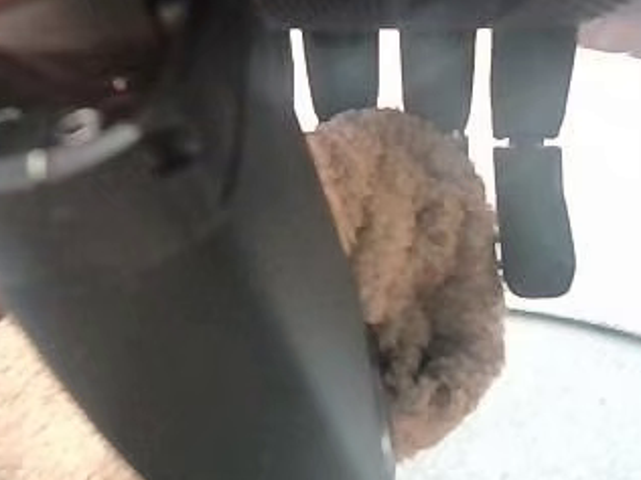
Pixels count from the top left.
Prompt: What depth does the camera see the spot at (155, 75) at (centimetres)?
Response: 5.6 cm

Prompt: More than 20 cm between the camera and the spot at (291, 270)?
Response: no

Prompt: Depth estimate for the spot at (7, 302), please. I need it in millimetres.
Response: 68 mm

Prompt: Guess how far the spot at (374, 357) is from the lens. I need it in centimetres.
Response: 9.4 cm

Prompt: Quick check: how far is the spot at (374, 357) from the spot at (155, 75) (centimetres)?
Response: 5.5 cm

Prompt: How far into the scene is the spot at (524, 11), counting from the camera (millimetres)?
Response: 67 mm

